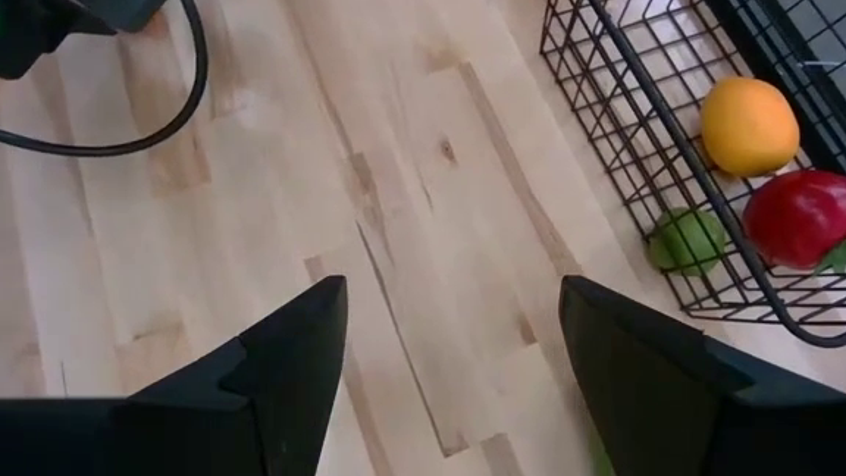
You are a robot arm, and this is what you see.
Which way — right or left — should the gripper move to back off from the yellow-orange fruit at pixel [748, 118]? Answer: left
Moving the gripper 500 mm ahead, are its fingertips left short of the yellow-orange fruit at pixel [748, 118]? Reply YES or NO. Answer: NO
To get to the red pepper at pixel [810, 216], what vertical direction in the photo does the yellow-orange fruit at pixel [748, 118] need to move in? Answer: down
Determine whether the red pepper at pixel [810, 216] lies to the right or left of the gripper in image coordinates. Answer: right
